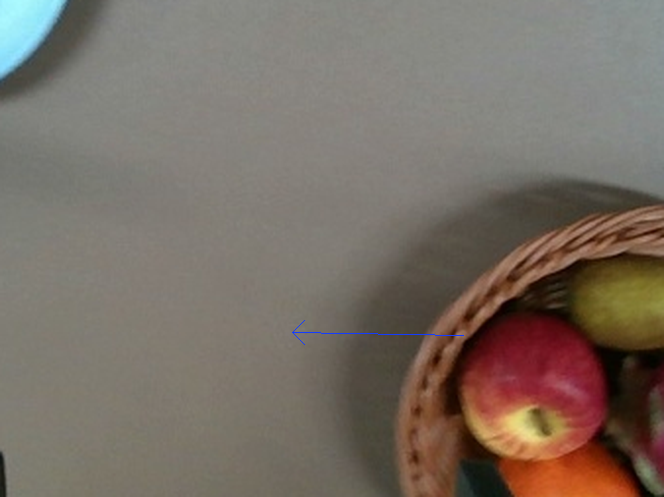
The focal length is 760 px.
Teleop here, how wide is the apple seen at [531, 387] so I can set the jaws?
71 mm, roughly.
